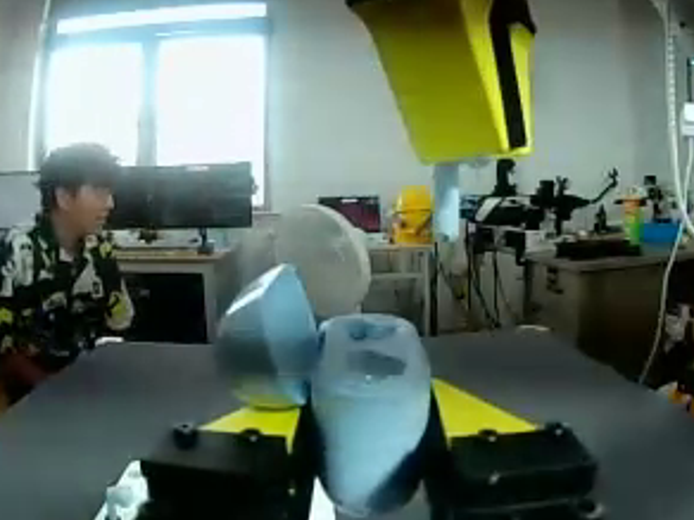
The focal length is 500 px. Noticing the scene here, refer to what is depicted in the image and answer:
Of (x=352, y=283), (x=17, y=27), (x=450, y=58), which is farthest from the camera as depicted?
(x=17, y=27)

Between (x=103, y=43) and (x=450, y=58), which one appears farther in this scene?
(x=103, y=43)

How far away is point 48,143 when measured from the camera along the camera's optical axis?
2724 mm

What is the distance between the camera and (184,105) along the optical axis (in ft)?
9.124

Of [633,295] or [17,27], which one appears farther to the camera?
[17,27]

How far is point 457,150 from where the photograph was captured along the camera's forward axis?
0.102 m

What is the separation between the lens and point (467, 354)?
2.123ft

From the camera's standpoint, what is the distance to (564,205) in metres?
1.774

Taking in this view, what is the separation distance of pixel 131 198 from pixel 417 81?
2597 millimetres

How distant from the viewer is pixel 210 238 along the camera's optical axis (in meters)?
2.491

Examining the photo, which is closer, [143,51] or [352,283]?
[352,283]

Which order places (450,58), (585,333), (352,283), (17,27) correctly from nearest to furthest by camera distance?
(450,58), (352,283), (585,333), (17,27)

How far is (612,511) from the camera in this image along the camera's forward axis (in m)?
0.269

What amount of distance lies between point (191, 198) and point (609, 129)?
250.4cm

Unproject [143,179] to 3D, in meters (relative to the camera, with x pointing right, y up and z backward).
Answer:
(-1.057, 0.396, -2.423)

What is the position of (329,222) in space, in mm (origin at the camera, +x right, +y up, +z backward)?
(-47, 100, -1323)

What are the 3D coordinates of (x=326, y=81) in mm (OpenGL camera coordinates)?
(-120, 1010, -2721)

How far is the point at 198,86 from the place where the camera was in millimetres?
2771

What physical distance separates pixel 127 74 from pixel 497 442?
125.96 inches

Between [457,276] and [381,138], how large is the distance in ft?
2.969

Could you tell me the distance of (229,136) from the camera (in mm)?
2811

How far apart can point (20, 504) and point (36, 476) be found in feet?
0.145

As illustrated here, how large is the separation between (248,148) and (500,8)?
2.839 meters
